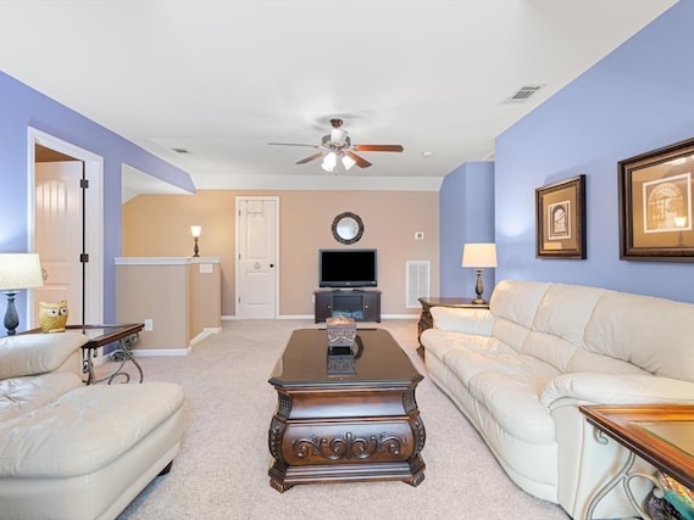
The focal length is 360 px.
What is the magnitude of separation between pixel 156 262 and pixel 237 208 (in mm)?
2469

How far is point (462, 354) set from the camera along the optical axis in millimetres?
2598

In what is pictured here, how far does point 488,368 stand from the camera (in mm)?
2332

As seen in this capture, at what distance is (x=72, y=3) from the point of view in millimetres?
1976

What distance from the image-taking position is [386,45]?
2.36 metres

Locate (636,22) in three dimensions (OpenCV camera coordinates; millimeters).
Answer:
(1714, -1409, 2096)

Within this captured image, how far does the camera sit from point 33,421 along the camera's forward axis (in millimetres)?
1521

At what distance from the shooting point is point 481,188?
523cm

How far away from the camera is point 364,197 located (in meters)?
6.58

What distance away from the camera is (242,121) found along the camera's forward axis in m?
3.71

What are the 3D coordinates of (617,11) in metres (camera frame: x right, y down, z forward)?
(1.54, -1.41, 2.01)

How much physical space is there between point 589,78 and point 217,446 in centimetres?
364

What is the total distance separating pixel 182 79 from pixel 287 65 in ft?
2.94

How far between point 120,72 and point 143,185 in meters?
3.19

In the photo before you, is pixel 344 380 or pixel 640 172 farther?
pixel 640 172

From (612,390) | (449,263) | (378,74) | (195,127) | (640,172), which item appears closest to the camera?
(612,390)

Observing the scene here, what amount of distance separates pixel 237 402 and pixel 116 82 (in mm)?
2761

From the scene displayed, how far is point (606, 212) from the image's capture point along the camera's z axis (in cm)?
254

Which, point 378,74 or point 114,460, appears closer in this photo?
point 114,460

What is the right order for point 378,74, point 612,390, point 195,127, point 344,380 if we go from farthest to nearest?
point 195,127 > point 378,74 > point 344,380 > point 612,390

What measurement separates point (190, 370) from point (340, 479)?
2496mm

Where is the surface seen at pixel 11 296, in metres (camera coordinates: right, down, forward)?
(-2.31, 0.25, 2.48)
